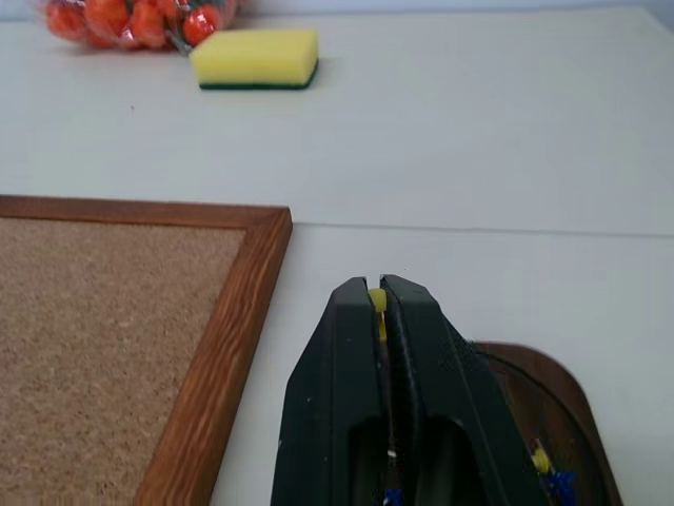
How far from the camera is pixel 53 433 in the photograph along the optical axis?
143 millimetres

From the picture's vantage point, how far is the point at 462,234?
0.727 ft

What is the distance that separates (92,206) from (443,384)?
23.2cm

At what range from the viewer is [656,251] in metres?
0.21

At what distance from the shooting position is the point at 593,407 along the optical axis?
0.15m

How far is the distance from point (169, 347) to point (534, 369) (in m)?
0.14

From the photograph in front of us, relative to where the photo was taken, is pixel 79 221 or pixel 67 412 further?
pixel 79 221

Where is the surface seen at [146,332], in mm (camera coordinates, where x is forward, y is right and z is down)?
(171, -77, 33)

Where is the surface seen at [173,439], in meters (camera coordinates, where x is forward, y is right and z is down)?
(0.137, -0.053, 0.062)

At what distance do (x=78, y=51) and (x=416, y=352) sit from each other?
0.55m

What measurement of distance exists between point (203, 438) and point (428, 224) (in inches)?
6.03

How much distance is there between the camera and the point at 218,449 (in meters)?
0.14

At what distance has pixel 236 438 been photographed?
0.15 meters

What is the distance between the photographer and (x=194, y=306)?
0.18 meters

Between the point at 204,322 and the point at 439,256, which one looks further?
the point at 439,256

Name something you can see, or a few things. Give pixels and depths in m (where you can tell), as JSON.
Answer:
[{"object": "yellow pin", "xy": [376, 299]}, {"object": "tray", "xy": [559, 400], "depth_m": 0.142}]

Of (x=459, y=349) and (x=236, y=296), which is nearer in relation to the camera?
(x=459, y=349)

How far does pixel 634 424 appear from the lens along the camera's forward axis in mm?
144
